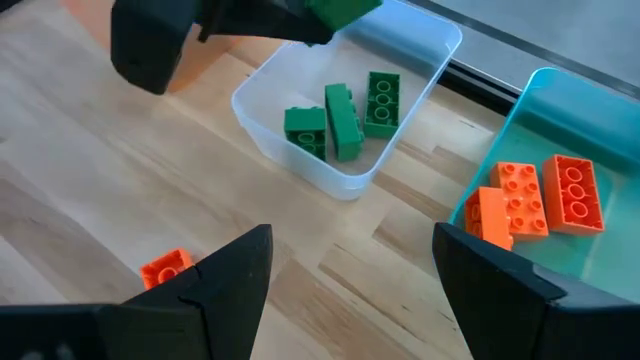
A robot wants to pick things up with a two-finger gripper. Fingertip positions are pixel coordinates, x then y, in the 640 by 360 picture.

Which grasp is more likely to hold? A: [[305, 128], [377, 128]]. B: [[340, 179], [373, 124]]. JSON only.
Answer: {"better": "A", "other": "blocked"}

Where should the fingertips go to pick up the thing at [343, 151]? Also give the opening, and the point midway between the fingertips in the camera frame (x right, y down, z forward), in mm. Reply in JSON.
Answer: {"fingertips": [[320, 98], [361, 166]], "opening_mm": 86, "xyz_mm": [14, -48, 309]}

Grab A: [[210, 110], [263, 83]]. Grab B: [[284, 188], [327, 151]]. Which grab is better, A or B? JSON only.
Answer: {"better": "B", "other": "finger_hits_object"}

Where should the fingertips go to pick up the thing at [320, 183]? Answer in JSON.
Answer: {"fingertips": [[256, 159], [291, 139]]}

